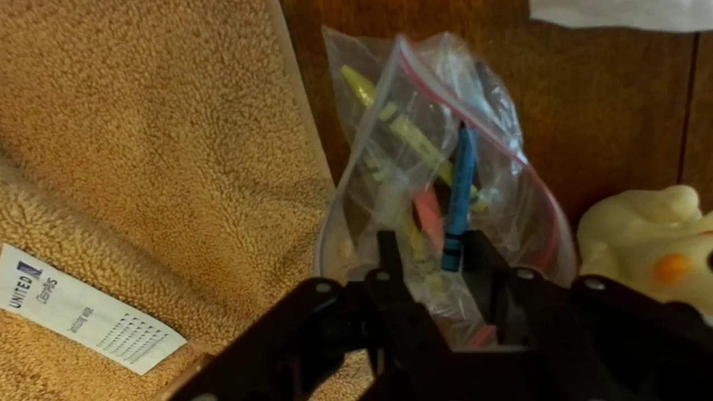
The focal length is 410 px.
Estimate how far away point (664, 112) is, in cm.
18.2
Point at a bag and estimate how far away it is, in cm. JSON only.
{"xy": [439, 93], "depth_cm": 16.1}
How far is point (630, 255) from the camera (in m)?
0.161
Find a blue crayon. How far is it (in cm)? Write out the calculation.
Location: (464, 166)
Edge pixels: (450, 270), (469, 129)
Apparent span = √((469 - 450)² + (270 - 129)²) = 142 px
True span ≈ 5.9 cm
Depth = focal length · true span / apparent span = 410 · 5.9 / 142 = 17.0 cm
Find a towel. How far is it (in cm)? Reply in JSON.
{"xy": [167, 188], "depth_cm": 18.3}
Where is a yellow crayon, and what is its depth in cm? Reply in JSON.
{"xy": [402, 127], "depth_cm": 17.0}
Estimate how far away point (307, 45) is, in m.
0.166
